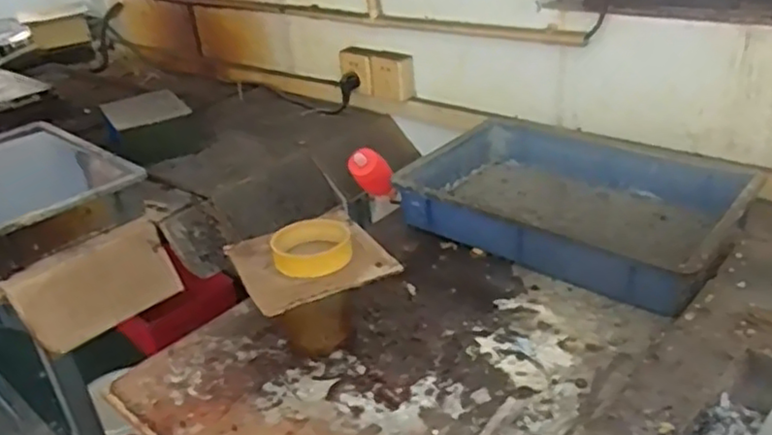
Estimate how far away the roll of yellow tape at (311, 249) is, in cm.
74.5
